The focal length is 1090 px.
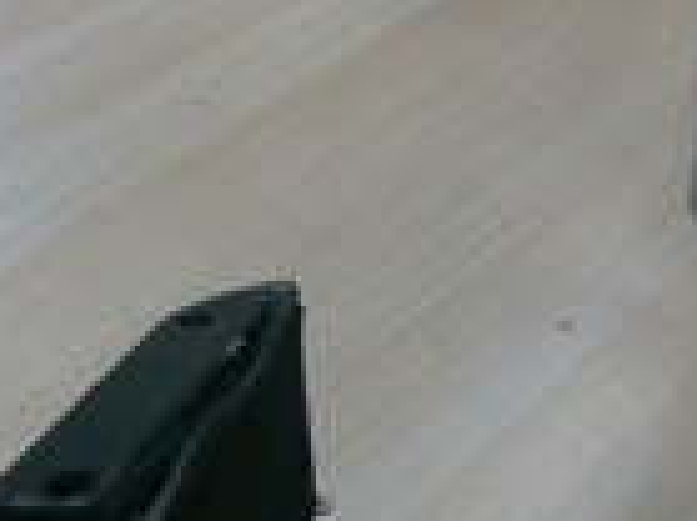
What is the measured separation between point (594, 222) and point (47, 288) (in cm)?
8.8

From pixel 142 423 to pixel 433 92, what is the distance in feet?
0.448

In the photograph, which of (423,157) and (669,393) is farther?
(423,157)

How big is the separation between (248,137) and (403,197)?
32 millimetres

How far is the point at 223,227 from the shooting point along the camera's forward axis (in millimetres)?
191

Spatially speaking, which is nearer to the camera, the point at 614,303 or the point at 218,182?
the point at 614,303

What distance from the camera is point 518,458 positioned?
15.5 cm

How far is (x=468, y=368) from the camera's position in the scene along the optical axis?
166mm

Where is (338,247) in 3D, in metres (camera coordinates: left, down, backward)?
(0.001, -0.002, -0.184)

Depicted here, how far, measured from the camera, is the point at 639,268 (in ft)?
0.564

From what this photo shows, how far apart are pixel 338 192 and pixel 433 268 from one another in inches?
0.94

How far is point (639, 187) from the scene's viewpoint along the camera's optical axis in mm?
182

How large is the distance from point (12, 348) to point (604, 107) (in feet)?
0.347

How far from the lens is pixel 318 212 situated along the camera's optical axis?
0.190 m

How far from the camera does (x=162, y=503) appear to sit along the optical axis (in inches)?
2.89

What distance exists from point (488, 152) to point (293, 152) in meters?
0.034

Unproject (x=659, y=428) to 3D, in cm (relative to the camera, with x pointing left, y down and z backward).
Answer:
(-4.5, 2.5, -15.4)

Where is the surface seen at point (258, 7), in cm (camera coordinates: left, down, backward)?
(1.6, -5.0, -22.6)

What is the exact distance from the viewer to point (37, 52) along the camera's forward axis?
0.739ft

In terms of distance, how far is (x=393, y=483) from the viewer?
157 mm

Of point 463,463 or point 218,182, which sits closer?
point 463,463
